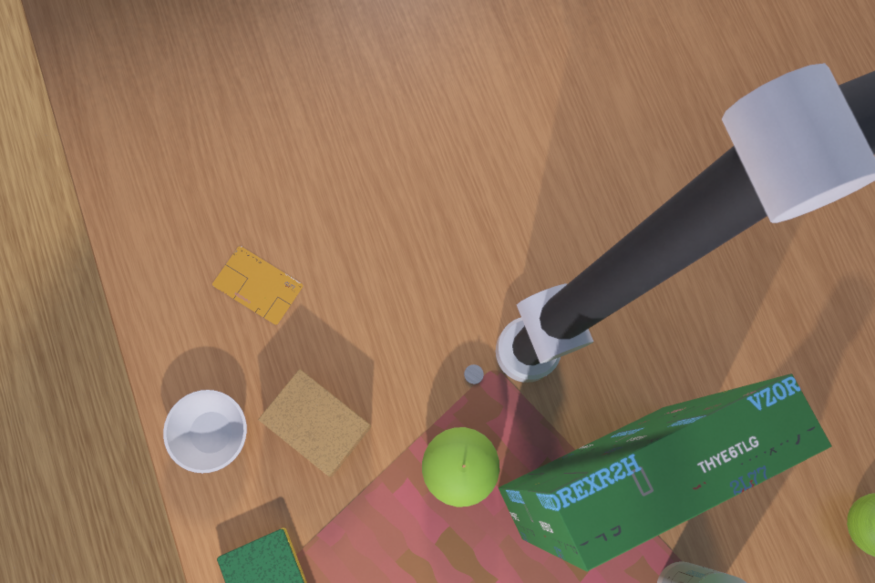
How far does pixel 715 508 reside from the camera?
897 millimetres

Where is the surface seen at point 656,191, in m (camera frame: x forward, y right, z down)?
(0.972, 0.254, -0.116)

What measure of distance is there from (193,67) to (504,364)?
1.640 ft

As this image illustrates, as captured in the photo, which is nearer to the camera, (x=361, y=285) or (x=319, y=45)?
(x=361, y=285)

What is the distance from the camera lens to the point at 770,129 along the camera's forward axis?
381 mm

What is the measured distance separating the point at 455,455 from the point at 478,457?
0.075 ft

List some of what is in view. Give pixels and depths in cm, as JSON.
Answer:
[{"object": "card", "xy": [257, 285], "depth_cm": 92.5}, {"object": "box", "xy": [314, 423], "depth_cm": 85.2}]

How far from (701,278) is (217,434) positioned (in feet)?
1.84

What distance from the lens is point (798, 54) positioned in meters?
1.02

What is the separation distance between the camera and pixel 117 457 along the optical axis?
1.68m

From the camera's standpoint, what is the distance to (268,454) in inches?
34.93

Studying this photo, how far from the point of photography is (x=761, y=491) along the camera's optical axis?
903mm

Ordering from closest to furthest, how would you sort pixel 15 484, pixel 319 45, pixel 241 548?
1. pixel 241 548
2. pixel 319 45
3. pixel 15 484

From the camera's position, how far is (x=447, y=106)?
3.225 ft

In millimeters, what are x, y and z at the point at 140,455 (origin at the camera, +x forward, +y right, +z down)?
(1682, -596, 329)

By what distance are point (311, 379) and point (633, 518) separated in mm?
388

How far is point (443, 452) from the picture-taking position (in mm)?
829

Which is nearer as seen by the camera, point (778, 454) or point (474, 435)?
point (778, 454)
